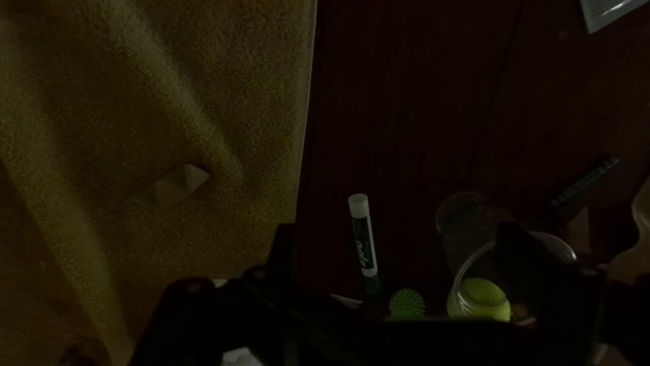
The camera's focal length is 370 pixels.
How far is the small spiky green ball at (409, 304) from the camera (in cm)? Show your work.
Physical size: about 4.1 cm
Edge pixels: (388, 304), (425, 304)
Size in pixels = 425 - 388 = 37 px
Distance from the camera = focal length * physical size / size in pixels = 370 * 4.1 / 37 = 41.0 cm
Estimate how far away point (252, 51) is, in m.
0.28
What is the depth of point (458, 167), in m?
0.35
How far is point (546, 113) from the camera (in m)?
0.34
